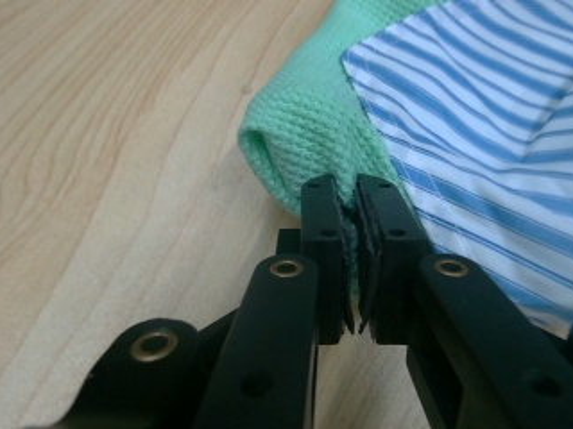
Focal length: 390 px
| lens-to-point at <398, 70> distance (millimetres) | 115 |
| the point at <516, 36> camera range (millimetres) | 129 |
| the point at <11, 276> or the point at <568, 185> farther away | point at <11, 276> |
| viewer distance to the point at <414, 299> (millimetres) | 75 |
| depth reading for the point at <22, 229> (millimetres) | 126 |
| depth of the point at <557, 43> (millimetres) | 128 |
